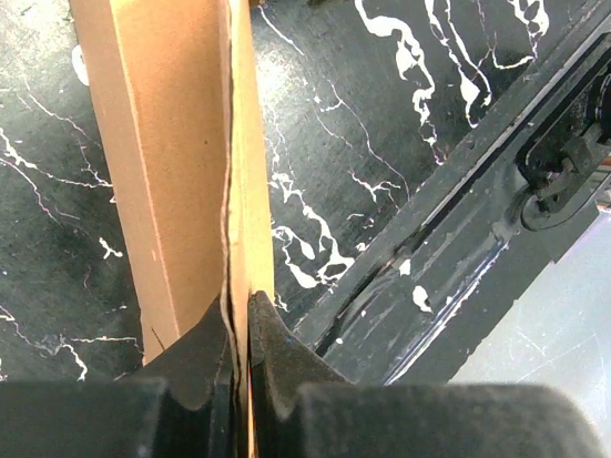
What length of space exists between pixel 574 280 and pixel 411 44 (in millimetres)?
284

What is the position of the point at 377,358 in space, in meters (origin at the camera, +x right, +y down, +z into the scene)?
(0.055, 0.100, 0.377)

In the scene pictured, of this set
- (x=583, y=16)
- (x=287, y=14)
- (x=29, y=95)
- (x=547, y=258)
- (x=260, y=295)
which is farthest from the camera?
(x=547, y=258)

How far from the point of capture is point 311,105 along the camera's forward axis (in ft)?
0.981

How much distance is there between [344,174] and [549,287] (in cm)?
25.0

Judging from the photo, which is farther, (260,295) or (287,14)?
(287,14)

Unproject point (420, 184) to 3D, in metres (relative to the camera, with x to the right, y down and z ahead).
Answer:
(0.081, -0.032, 0.355)

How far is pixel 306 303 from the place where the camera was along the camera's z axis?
0.331 metres

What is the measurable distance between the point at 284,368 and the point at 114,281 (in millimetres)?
207

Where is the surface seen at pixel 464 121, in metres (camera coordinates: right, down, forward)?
(0.113, -0.077, 0.362)

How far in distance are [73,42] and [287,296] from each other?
0.643 ft

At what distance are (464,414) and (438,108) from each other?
0.338 metres

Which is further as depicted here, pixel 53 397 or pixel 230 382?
pixel 230 382

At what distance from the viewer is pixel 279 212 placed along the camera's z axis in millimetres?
306

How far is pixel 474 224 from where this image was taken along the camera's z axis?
0.393 m

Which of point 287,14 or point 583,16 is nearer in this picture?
point 287,14

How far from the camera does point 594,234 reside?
46.7 centimetres

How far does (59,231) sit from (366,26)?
22.0 cm

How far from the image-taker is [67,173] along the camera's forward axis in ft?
0.783

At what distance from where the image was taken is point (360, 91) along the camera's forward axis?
31.4cm

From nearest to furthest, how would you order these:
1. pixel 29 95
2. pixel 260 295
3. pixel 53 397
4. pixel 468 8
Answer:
1. pixel 53 397
2. pixel 260 295
3. pixel 29 95
4. pixel 468 8

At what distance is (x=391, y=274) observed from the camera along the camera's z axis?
0.366 metres

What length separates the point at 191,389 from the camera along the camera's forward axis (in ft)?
0.234
